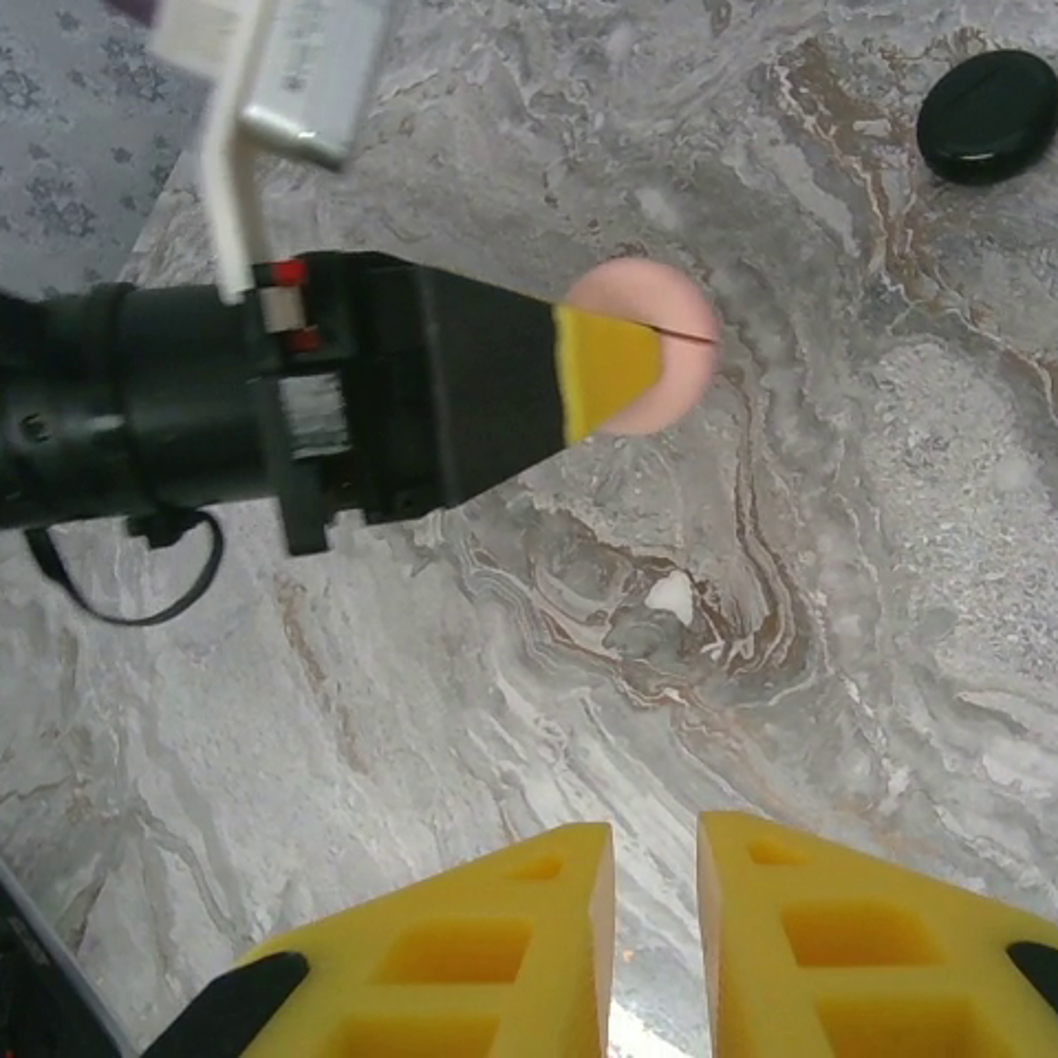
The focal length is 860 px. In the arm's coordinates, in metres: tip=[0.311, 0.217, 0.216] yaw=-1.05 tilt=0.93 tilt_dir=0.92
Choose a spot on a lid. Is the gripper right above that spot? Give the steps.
Lid: at (990, 115)
Where the gripper would land: (957, 857)
Offset right in the image ≈ 0.048 m
Offset up in the image ≈ 0.243 m
Image right, in the arm's axes = (cos(yaw), sin(yaw)) = (cos(-1.05), sin(-1.05)) = (0.498, -0.867)
Image up, in the arm's axes = (-sin(yaw), cos(yaw)) = (0.867, 0.498)
Move = offset right · image right + offset up · image up = 0.048 · (0.498, -0.867) + 0.243 · (0.867, 0.498) = (0.235, 0.079) m
Target = tip + move = (0.311, 0.217) + (0.235, 0.079) = (0.546, 0.296) m
Distance to move = √(0.235² + 0.079²) = 0.248 m
Lined up (within 0.02 m)? 0.248 ≥ 0.02, so no
